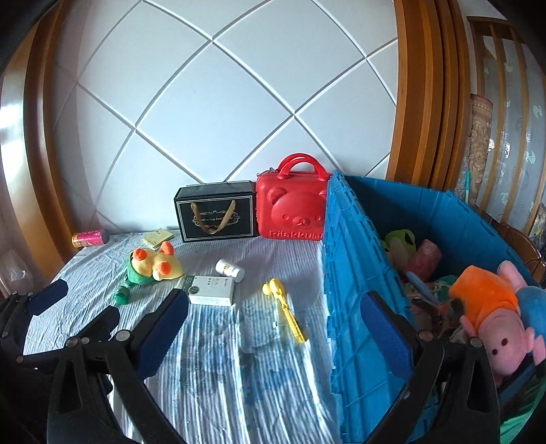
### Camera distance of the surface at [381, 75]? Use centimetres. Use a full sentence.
From the lens, the surface at [381, 75] is about 59.9 centimetres away.

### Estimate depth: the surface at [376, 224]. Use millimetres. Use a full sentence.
Relative to the camera, the surface at [376, 224] sits at a depth of 549 millimetres.

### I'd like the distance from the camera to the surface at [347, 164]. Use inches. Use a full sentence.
The z-distance from the camera to the surface at [347, 164] is 31.7 inches.

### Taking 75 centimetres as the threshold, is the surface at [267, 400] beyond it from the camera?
No.

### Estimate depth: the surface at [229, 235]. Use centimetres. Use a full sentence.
From the viewpoint of this photo, the surface at [229, 235] is 74.0 centimetres away.

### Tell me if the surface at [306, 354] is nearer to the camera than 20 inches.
Yes.

